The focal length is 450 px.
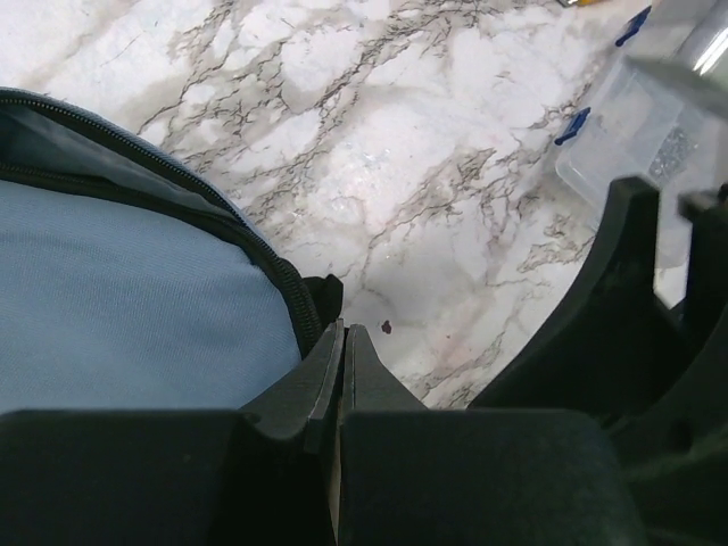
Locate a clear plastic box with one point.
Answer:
[654,125]

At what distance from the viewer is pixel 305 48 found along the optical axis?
324 millimetres

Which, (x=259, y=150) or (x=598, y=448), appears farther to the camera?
(x=259, y=150)

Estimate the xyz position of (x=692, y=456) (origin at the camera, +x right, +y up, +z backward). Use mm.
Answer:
(77, -42, -105)

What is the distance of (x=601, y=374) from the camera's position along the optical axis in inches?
6.93

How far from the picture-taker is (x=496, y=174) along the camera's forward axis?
1.186 ft

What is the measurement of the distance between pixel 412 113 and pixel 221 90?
141 mm

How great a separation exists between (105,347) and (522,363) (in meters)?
0.17

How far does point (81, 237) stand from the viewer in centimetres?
18.7

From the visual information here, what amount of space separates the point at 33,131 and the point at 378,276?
21.3 cm

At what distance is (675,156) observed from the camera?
36.1 cm

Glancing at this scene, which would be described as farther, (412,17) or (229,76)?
(412,17)

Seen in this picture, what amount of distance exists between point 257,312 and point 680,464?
6.03 inches

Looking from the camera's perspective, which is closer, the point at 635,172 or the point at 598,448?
the point at 598,448

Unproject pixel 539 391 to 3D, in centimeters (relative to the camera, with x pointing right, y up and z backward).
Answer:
(7.1, -4.7, -18.2)

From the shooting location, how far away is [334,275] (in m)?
0.32

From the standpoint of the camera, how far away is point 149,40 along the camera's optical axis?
0.965 feet

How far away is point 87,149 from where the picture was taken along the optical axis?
199 millimetres
